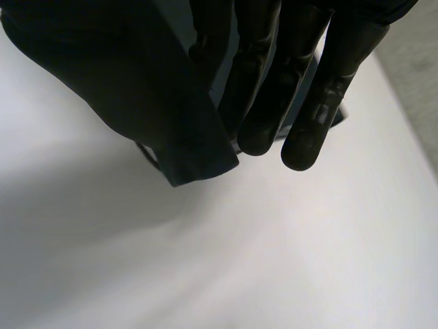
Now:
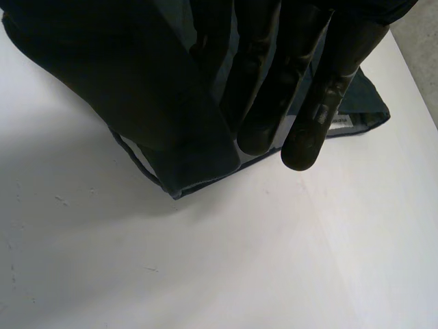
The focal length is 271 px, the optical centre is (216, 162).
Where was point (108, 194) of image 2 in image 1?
[96, 196]
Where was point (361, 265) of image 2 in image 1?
[330, 247]
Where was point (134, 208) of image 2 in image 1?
[119, 206]
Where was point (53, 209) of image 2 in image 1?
[51, 211]
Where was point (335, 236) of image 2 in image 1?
[304, 223]
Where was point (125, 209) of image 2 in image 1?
[111, 208]
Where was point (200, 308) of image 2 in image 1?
[179, 287]
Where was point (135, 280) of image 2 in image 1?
[122, 266]
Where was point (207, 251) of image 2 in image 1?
[184, 240]
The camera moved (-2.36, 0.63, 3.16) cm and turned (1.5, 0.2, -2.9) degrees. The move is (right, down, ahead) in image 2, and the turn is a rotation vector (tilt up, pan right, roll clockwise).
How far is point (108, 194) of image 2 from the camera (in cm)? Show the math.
Same point in image 1: (96, 196)
Lens distortion: small
Without the rotation = (96, 196) rotated by (-1.5, -0.2, 2.9) degrees = (93, 197)
Shift in x = 93 - 108 = -15 px
Pixels from centre = 93 - 216 = -123 px
Depth = (focal length · move right - pixels from centre · move ahead) / shift = (271 · (-2.36) - (-123) · 3.16) / (-15) = (-639.56 - (-388.68)) / (-15) = -250.88 / (-15) = 16.7 cm
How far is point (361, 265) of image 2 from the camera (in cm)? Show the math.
Same point in image 1: (330, 247)
Lens distortion: small
Without the rotation = (330, 247) rotated by (-1.5, -0.2, 2.9) degrees = (325, 260)
Shift in x = 325 - 361 = -36 px
Pixels from centre = 325 - 216 = 109 px
Depth = (focal length · move right - pixels from centre · move ahead) / shift = (271 · (-2.36) - 109 · 3.16) / (-36) = (-639.56 - 344.44) / (-36) = -984 / (-36) = 27.3 cm
